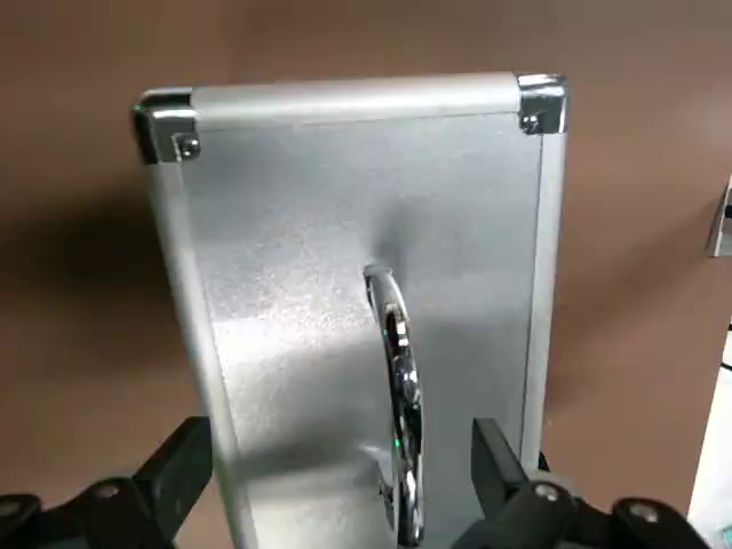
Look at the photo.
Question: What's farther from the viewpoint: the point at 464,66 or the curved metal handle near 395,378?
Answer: The point at 464,66

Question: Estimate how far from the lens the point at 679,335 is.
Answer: About 40.4 cm

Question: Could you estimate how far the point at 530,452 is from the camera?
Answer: About 20.7 cm

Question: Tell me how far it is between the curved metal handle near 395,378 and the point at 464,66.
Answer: About 24.2 cm

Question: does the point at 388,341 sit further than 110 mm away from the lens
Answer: Yes

